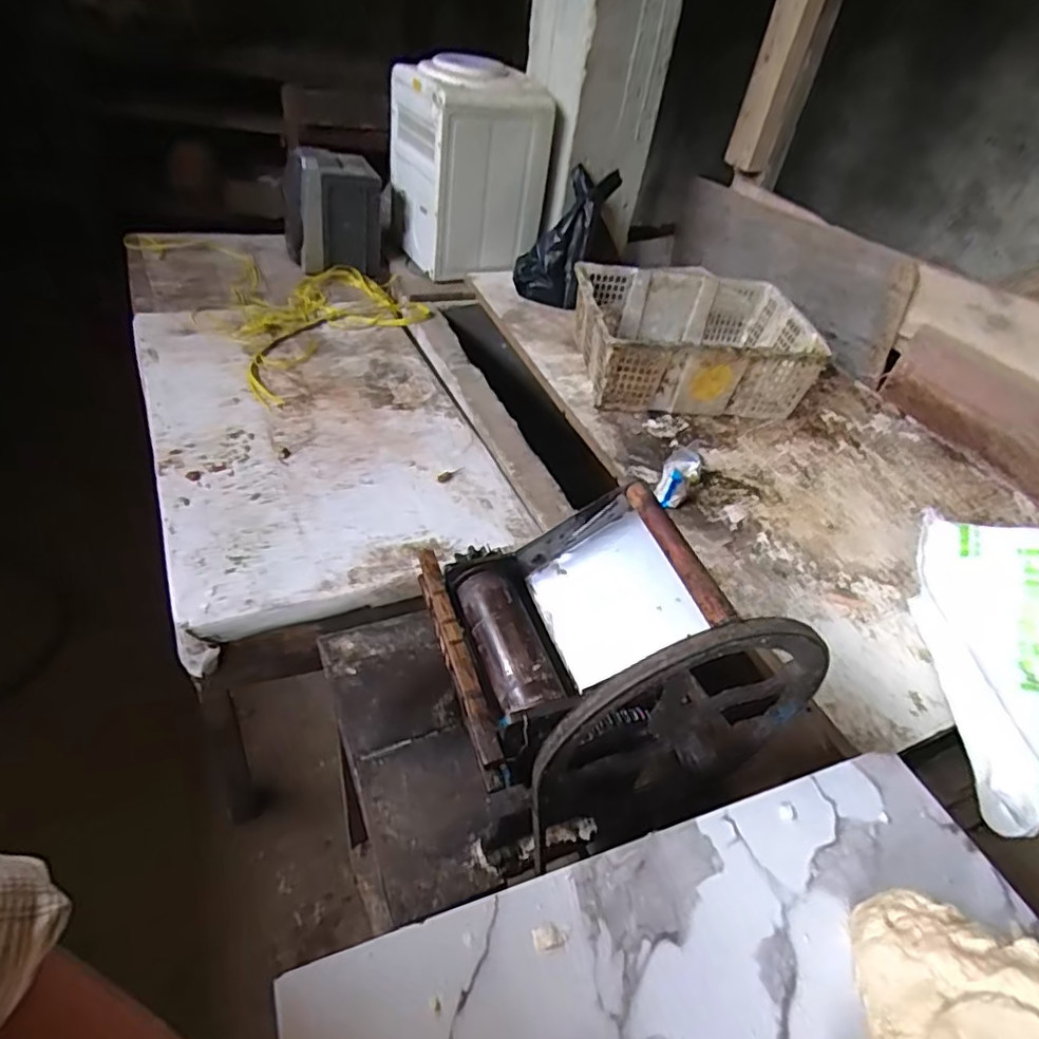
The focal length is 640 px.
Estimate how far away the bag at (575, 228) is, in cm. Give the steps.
Endpoints: (583, 164), (531, 301)
Physical size: about 35.5 cm
Apparent size = sqrt((583 - 531)^2 + (301 - 164)^2) = 147 px
Depth = focal length * physical size / apparent size = 640 * 35.5 / 147 = 154.6 cm
